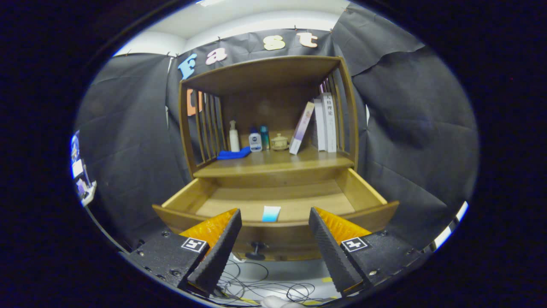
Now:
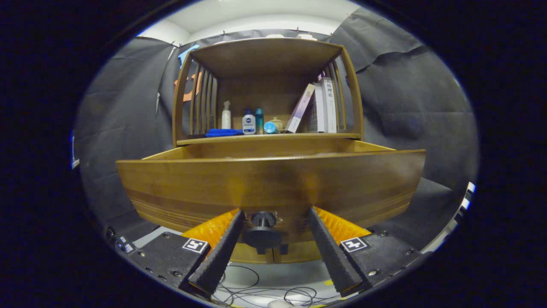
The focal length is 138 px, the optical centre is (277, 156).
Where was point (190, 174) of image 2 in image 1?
hidden
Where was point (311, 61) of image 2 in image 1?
[310, 74]
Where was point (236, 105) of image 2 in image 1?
[242, 120]
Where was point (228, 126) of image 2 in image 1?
[236, 147]
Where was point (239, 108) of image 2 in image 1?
[245, 125]
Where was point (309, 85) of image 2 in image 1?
[308, 104]
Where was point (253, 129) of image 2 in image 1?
[259, 147]
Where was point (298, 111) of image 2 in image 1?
[298, 133]
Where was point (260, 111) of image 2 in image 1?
[264, 129]
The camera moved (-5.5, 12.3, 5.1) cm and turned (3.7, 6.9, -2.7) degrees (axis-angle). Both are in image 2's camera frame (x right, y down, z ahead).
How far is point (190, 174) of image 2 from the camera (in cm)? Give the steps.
Same point in image 1: hidden, so can't triangulate
Depth by eye ≈ 12.5 cm
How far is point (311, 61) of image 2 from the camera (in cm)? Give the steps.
Same point in image 1: (310, 74)
Lens distortion: too large to triangulate
Depth by eye ≈ 44.5 cm
